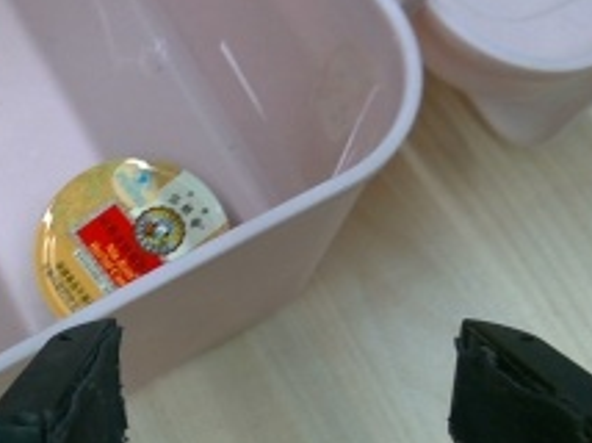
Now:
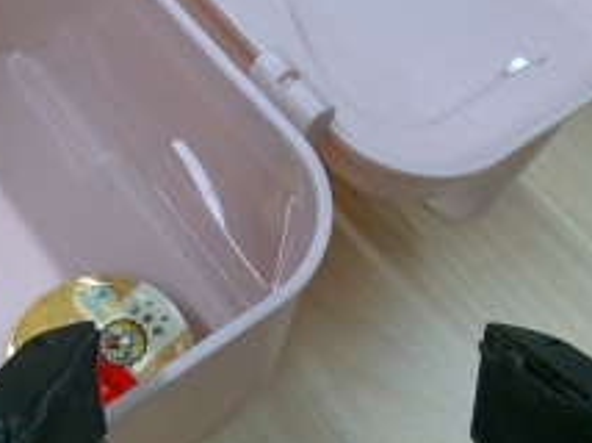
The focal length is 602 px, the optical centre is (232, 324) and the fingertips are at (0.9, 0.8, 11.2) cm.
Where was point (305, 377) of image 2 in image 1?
[338, 291]
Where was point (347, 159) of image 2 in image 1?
[438, 41]
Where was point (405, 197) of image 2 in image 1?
[487, 96]
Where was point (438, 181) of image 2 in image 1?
[532, 75]
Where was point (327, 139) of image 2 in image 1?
[421, 17]
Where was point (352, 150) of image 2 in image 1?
[447, 31]
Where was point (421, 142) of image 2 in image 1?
[520, 35]
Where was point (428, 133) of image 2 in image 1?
[527, 27]
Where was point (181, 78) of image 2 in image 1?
out of view
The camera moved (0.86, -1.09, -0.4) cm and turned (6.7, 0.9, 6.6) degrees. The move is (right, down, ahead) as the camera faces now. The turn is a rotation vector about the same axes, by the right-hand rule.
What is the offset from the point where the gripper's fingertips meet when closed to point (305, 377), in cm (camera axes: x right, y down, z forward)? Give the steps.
Match in image 1: (338, 291)
Lens distortion: small
Corrected for the turn = (338, 291) rotated by (-6.7, -0.9, -6.6) degrees = (328, 350)
Disparity in y = 350 - 377 = -27 px
Pixels from centre = 350 - 324 = 26 px
Depth = (focal length * move down - pixels from centre * move ahead) / disparity = (602 * (-1.09) - 26 * (-0.4)) / (-27) = (-656.18 - (-10.4)) / (-27) = -645.78 / (-27) = 23.9 cm
Right of the camera = (x - centre x) * depth / focal length = (305 - 232) * 23.9 / 602 = 2.9 cm
Down from the camera = (y - centre y) * depth / focal length = (377 - 324) * 23.9 / 602 = 2.1 cm
From the fingertips = (right, down, depth) - fingertips = (2.9, 2.1, 23.9) - (0.9, 0.8, 11.2) = (2.0, 1.3, 12.7) cm
Between the fingers? no
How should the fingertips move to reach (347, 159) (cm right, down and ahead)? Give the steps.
Match in image 1: (438, 41)
Lens distortion: small
Corrected for the turn = (438, 41) rotated by (-6.7, -0.9, -6.6) degrees = (390, 104)
Disparity in y = 104 - 159 = -55 px
Pixels from centre = 104 - 324 = -220 px
Depth = (focal length * move down - pixels from centre * move ahead) / disparity = (602 * (-1.09) - (-220) * (-0.4)) / (-55) = (-656.18 - 88) / (-55) = -744.18 / (-55) = 13.5 cm
Right of the camera = (x - centre x) * depth / focal length = (347 - 232) * 13.5 / 602 = 2.6 cm
Down from the camera = (y - centre y) * depth / focal length = (159 - 324) * 13.5 / 602 = -3.7 cm
From the fingertips = (right, down, depth) - fingertips = (2.6, -3.7, 13.5) - (0.9, 0.8, 11.2) = (1.7, -4.5, 2.3) cm
Between the fingers? no
